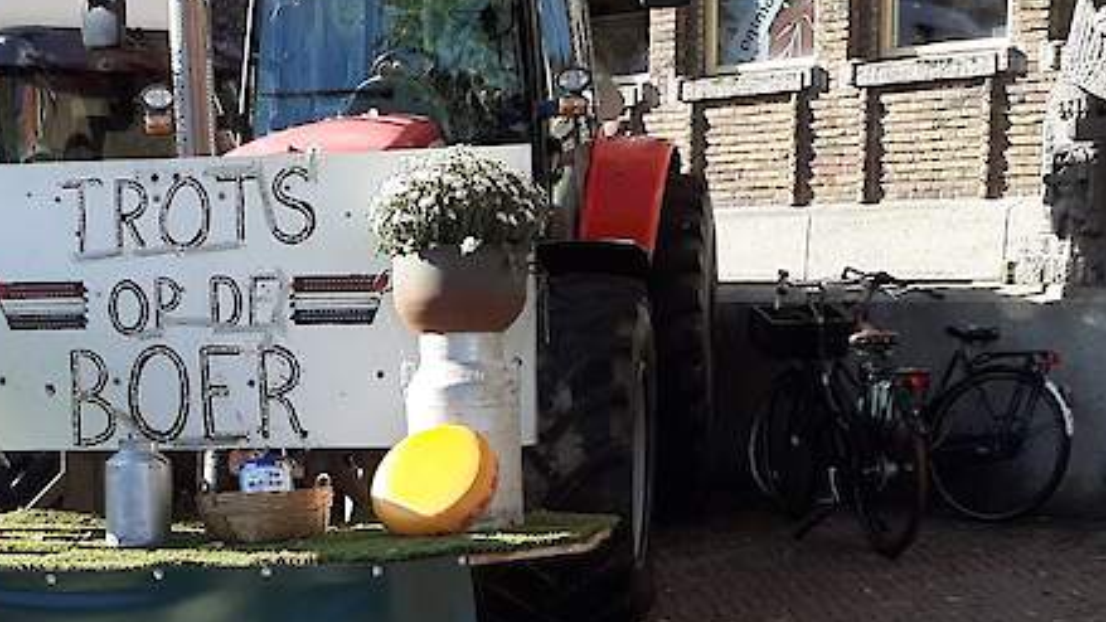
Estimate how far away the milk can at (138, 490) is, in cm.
560.2
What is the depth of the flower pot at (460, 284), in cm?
563.7
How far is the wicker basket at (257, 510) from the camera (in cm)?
561.7
